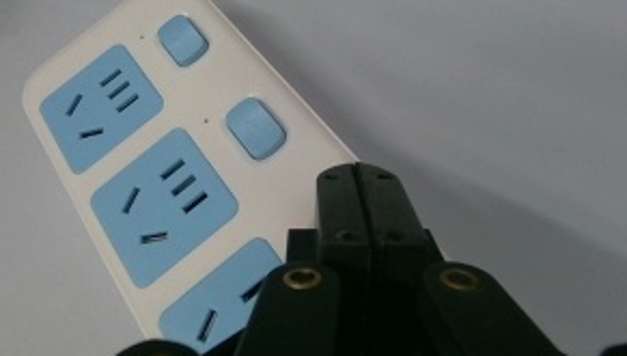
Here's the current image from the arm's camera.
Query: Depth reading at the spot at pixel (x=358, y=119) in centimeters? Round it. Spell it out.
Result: Sixteen centimetres
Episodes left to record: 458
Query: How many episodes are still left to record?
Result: There are 458 episodes left to record.
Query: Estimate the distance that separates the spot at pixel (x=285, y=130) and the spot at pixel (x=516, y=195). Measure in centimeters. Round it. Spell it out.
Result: Seven centimetres
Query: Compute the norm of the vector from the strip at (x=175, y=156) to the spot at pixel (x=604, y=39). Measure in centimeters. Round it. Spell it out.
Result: Fourteen centimetres
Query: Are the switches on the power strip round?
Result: No, they're squarish with rounded corners.
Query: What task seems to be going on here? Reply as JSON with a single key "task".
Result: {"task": "moving the gripper over a power strip, possibly to press a switch or handle the strip"}
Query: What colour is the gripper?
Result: The gripper is black.
